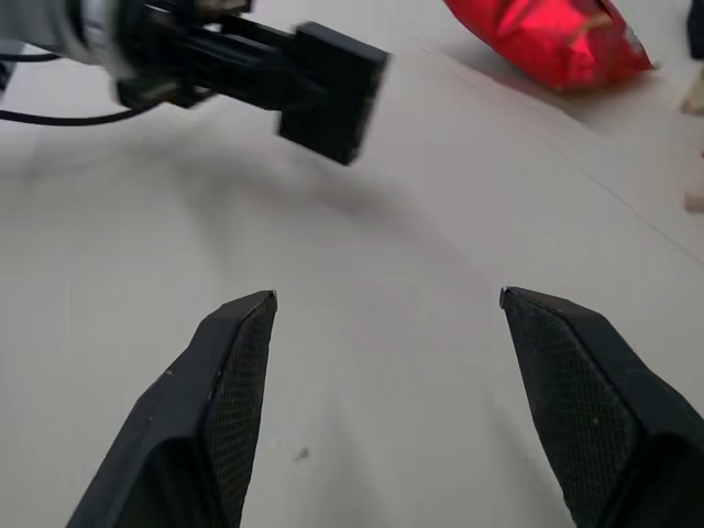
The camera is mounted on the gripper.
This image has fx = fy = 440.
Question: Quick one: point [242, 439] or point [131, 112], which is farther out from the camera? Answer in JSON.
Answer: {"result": "point [131, 112]"}

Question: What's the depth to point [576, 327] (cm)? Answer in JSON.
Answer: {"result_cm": 7.4}

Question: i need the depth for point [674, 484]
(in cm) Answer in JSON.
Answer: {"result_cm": 5.6}

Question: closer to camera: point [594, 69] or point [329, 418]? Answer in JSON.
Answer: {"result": "point [329, 418]"}

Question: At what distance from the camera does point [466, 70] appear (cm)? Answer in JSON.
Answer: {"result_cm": 38.4}

